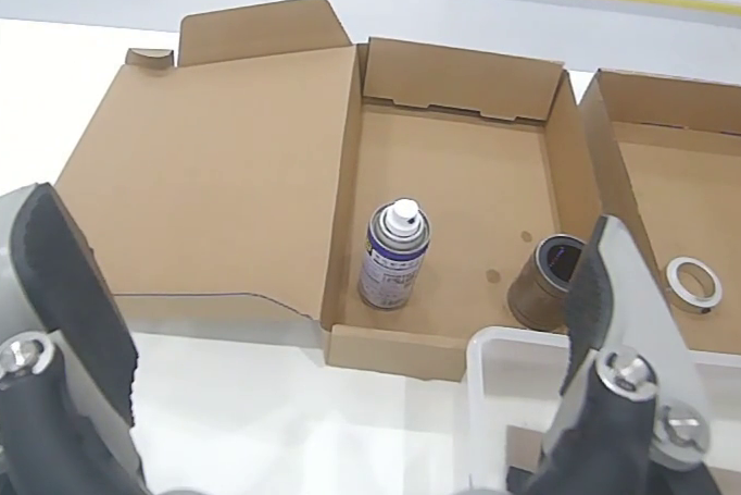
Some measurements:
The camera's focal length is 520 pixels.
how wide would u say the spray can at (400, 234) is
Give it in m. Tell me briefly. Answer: It measures about 0.041 m.
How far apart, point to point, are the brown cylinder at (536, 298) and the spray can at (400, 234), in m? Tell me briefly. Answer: Best guess: 0.130 m.
